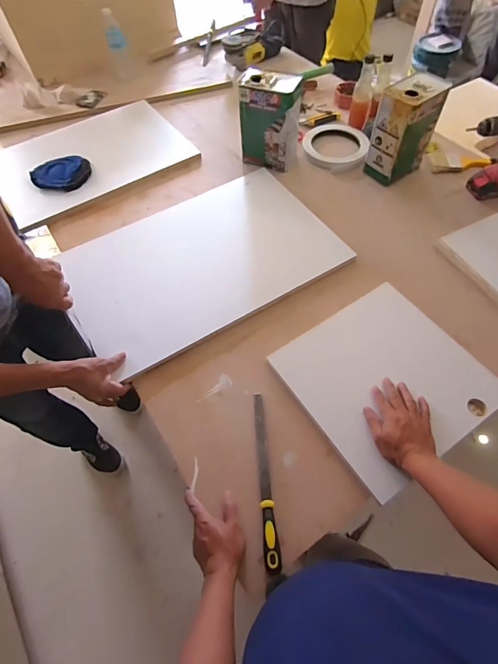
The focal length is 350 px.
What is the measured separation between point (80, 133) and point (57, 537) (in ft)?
4.657

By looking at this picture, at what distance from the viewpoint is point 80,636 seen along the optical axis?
46.79 inches

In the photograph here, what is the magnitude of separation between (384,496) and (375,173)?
873 mm

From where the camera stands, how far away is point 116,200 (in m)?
1.047

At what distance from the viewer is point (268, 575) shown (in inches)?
22.41

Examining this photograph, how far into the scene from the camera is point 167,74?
1427 mm

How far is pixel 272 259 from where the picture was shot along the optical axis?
89.0 cm

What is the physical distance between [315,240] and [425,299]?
0.324 m

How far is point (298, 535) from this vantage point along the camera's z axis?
601mm

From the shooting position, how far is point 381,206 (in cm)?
101.1

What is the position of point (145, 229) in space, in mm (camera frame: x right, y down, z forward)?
(-264, -263, 906)

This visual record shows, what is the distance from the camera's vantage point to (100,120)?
48.63 inches

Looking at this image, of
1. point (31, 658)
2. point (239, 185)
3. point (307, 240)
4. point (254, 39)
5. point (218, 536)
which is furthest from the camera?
point (254, 39)

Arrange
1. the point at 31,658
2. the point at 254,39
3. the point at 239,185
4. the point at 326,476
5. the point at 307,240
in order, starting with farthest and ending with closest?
the point at 254,39
the point at 31,658
the point at 239,185
the point at 307,240
the point at 326,476

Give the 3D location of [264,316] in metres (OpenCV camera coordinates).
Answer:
(0.036, -0.036, 0.827)

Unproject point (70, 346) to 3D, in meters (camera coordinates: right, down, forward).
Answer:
(-0.544, 0.044, 1.077)

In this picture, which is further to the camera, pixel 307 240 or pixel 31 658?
pixel 31 658

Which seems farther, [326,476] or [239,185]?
[239,185]

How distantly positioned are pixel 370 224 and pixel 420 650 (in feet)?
3.190

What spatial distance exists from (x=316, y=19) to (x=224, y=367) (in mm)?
1883

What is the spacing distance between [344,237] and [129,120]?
0.838 meters

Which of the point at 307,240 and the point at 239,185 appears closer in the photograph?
the point at 307,240

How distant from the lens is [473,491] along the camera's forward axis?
447 mm
